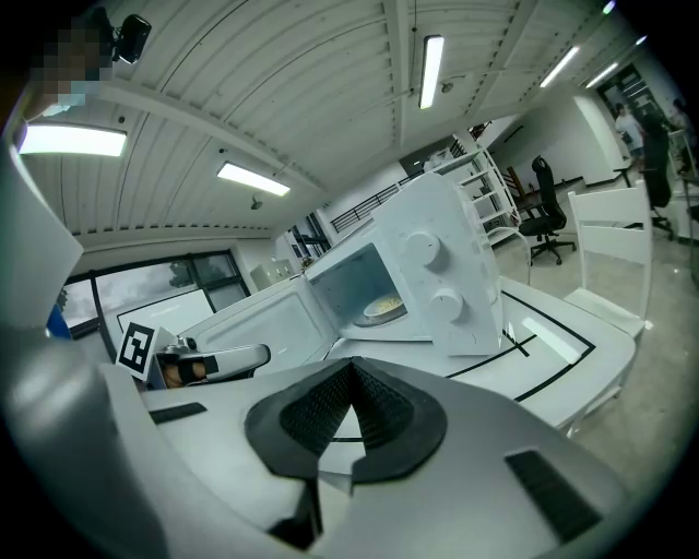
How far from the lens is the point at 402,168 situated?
11.212 ft

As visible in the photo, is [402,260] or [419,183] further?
[402,260]

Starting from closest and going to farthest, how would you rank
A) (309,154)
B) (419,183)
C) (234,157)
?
(419,183)
(234,157)
(309,154)

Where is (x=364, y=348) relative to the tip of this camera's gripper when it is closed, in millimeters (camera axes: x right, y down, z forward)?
(43, 120, 283)

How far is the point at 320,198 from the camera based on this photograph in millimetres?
3803

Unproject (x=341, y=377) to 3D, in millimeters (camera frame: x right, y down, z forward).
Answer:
(-5, 59, 91)

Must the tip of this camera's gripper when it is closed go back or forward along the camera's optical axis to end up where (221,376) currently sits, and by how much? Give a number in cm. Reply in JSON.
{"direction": "forward", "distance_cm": 2.5}

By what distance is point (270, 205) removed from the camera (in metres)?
3.134

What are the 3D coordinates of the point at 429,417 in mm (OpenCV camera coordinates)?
(29, 50, 45)

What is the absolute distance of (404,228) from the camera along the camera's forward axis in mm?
188

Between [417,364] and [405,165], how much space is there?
443.2cm

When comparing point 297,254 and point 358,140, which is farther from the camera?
point 297,254

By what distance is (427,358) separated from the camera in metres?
0.248

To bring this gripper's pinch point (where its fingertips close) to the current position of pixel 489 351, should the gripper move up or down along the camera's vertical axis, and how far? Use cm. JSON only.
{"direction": "down", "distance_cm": 3.9}

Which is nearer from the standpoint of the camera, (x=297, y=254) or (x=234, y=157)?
(x=234, y=157)

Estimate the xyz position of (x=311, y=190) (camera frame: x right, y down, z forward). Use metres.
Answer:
(-0.836, -1.973, 3.319)

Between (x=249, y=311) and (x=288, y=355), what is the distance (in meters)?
0.145

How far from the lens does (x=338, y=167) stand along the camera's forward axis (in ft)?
9.864

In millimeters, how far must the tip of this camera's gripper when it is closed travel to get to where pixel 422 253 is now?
135

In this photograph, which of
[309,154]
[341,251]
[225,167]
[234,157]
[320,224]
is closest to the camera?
[341,251]

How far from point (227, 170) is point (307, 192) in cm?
210.7

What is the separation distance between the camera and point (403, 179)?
347.8 cm

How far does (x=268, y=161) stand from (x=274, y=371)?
2.556m

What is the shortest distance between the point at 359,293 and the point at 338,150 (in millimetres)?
3022

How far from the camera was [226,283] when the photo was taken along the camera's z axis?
2.987 meters

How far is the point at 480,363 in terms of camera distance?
177mm

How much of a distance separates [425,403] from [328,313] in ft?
1.479
